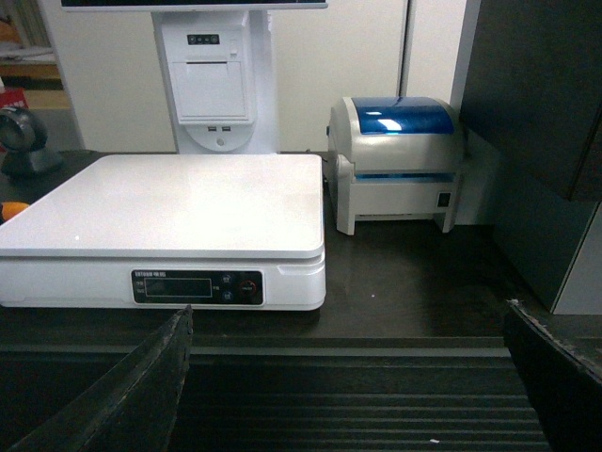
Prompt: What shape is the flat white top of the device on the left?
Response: Rectangular with rounded corners

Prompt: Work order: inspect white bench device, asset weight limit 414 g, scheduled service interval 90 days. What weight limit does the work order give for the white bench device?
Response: 414 g

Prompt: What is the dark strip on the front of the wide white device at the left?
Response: A control panel

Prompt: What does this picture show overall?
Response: A robot gripper's view of a dark work surface holding a wide, flat-topped white device with a front display and a smaller white machine with a shiny blue lid.

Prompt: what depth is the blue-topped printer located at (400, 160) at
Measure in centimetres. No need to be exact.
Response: ~50 cm

